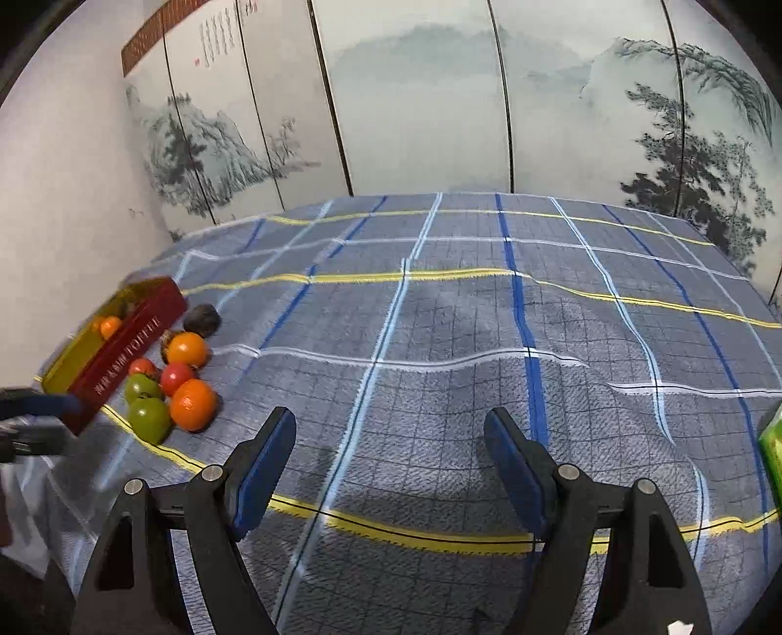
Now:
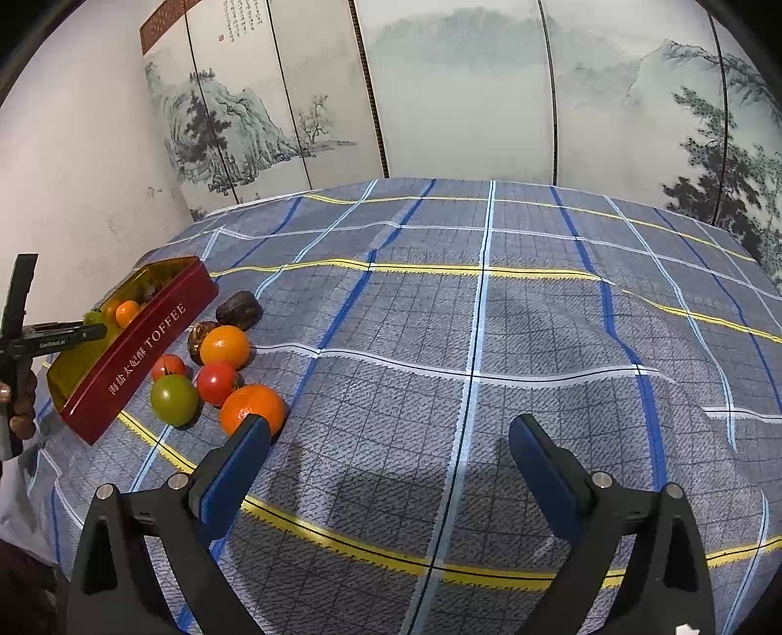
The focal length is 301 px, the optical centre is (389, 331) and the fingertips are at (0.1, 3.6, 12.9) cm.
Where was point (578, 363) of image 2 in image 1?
[471, 348]
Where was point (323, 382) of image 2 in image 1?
[256, 373]
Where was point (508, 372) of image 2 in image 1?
[408, 359]
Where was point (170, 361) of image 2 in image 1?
[144, 363]
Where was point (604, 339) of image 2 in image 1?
[502, 326]
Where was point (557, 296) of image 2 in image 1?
[469, 292]
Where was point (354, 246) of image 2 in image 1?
[300, 262]
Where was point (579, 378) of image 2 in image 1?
[470, 361]
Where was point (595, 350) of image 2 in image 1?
[488, 336]
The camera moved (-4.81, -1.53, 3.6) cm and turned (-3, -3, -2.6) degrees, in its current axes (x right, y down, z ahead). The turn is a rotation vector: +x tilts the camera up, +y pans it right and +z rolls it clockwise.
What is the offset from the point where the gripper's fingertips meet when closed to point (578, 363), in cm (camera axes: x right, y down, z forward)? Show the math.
Same point in image 1: (471, 348)
Lens distortion: too large to triangulate
Estimated depth ≈ 15.3 cm
Right of the camera ≈ 11.2 cm
Down from the camera ≈ 1.9 cm
Offset = (right, down, depth) - fingertips = (11.2, 1.9, 15.3) - (0.1, 3.6, 12.9) = (11.1, -1.7, 2.4) cm
Between the fingers? no
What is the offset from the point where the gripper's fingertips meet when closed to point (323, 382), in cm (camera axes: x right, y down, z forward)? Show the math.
Same point in image 1: (256, 373)
Lens distortion: too large to triangulate
Estimated depth ≈ 18.2 cm
Right of the camera ≈ -4.1 cm
Down from the camera ≈ 3.2 cm
Offset = (right, down, depth) - fingertips = (-4.1, 3.2, 18.2) - (0.1, 3.6, 12.9) = (-4.2, -0.4, 5.3) cm
Between the fingers? no
